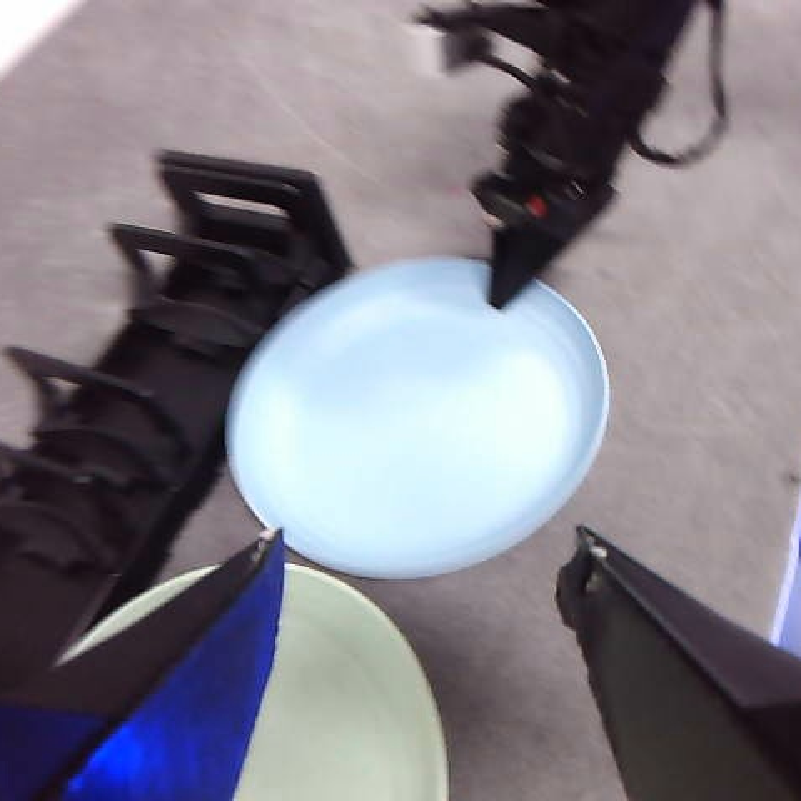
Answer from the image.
For the arm to point straight at the green plate @ (346, 725), its up/down shift in the gripper's own frame is 0.181 metres down.
The lateral offset of the green plate @ (346, 725) from the gripper fingertips is 0.036 metres to the left.
Looking down the gripper's axis, the fingertips are behind the blue plate @ (413, 424) by 0.274 metres.
The range from the camera to the green plate @ (346, 725) is 0.338 metres.
In the left-right direction, the blue plate @ (413, 424) is displaced from the claw by 0.009 metres to the left.
